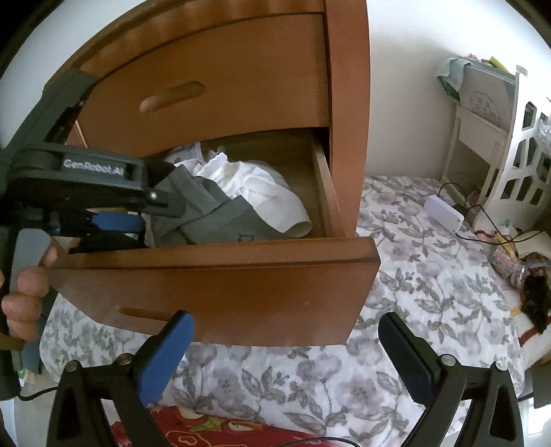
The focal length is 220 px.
Operator: Which is nearer in depth, pixel column 106, row 267 or pixel column 109, row 228?
Robot: pixel column 106, row 267
Operator: does pixel column 386, row 114 sit further than 86 centimetres away from the lens
Robot: No
Operator: Please tell me the depth of pixel column 284, row 124 as seen from the camera. In centimetres, please. Number only.
Robot: 25.0
